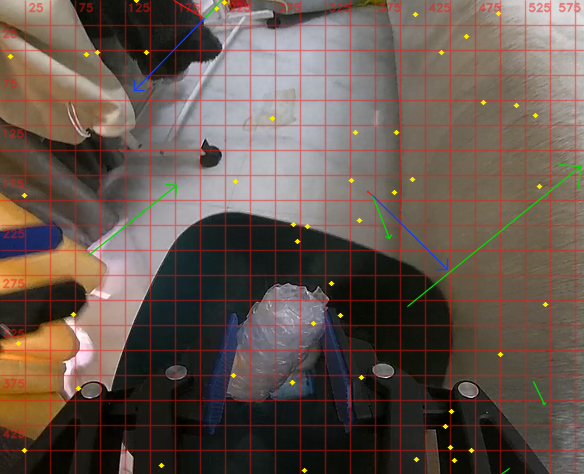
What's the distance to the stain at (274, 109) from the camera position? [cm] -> I'd estimate 65.2cm.
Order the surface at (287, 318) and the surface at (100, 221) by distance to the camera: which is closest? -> That would be the surface at (287, 318).
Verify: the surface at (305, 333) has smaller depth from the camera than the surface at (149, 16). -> yes
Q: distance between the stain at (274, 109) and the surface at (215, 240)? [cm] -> Around 51.7cm, point to point.
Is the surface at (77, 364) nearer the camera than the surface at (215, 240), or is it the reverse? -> The surface at (215, 240) is closest.
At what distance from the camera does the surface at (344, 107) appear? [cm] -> Maybe 61.8cm.
